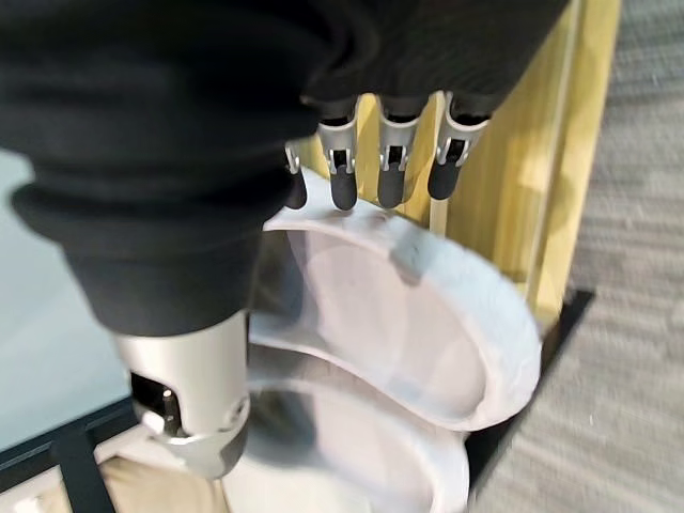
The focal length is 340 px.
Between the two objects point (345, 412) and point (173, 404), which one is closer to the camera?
point (173, 404)

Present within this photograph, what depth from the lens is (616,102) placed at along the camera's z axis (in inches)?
17.02

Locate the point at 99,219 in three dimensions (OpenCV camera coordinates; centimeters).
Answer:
(-3.1, -0.7, 4.6)

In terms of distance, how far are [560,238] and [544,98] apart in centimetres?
6.1

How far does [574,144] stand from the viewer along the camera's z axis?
13.8cm

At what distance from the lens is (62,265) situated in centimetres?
20.8

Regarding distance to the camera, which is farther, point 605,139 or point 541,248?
point 605,139

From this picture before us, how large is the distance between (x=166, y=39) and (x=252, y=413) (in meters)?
0.220

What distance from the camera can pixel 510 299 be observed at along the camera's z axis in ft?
0.442

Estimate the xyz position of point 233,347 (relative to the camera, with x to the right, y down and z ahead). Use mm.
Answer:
(-19, 16, 70)

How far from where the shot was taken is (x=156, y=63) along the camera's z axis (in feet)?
0.124

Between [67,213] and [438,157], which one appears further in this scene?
[438,157]

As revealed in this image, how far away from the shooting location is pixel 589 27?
0.123m

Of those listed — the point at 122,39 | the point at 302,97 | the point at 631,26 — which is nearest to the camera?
the point at 122,39

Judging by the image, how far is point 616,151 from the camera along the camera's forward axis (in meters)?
0.444

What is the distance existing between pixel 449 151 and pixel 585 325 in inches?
21.79

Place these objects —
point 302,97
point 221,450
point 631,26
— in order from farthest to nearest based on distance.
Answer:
1. point 631,26
2. point 221,450
3. point 302,97

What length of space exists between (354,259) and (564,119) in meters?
0.103

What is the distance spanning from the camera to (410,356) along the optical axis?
0.159 m

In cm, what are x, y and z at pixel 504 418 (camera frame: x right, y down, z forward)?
(7.0, 5.7, 13.1)

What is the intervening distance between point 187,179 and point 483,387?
14.4 cm

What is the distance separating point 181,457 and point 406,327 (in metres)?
0.106

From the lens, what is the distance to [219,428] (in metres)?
0.081
